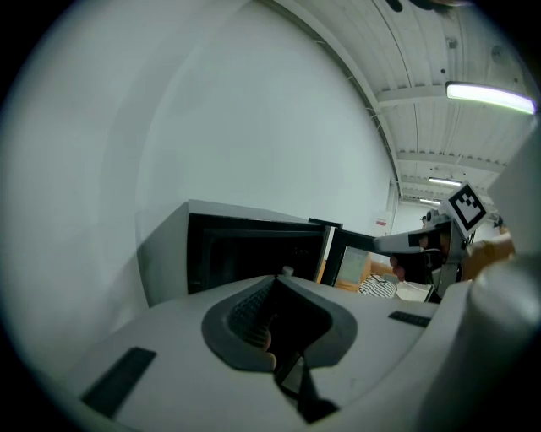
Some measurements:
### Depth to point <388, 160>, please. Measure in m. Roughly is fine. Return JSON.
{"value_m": 2.31}

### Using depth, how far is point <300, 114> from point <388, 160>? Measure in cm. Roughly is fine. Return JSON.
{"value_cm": 313}

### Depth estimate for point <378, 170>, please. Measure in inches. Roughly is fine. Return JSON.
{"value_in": 70}

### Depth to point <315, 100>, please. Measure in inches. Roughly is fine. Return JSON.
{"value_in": 28}

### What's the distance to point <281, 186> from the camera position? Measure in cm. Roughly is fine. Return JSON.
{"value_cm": 68}

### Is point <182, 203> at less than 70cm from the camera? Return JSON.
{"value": true}

